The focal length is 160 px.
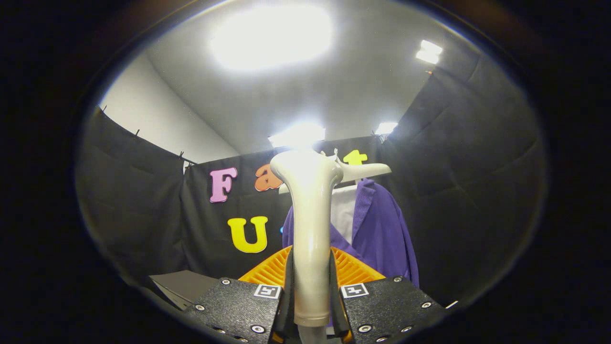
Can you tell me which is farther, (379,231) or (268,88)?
(268,88)

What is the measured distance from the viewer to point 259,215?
1084mm

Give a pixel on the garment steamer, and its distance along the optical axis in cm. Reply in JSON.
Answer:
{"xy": [310, 224], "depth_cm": 12.2}

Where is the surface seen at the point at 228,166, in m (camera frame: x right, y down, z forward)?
(-0.725, -0.120, 1.258)

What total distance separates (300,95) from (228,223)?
6.899 feet

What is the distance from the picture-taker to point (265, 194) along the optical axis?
1.15 meters

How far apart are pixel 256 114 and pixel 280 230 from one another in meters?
2.13

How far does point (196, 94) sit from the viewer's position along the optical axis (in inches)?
56.25

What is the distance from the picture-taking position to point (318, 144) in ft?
4.27

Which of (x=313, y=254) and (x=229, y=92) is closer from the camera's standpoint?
(x=313, y=254)

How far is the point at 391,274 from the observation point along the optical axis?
324 millimetres

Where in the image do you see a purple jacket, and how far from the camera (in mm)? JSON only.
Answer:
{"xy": [382, 234], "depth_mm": 387}

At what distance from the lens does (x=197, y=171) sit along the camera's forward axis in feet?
3.96

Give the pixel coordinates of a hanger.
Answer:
(367,169)

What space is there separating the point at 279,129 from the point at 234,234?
233.3cm

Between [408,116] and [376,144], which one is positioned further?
[376,144]

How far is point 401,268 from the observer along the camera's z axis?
0.33 m

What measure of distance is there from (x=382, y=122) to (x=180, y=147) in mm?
3562

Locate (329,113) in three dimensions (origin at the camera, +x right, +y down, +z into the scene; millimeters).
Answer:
(328, -1289, 2513)

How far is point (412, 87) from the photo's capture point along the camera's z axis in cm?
178.4
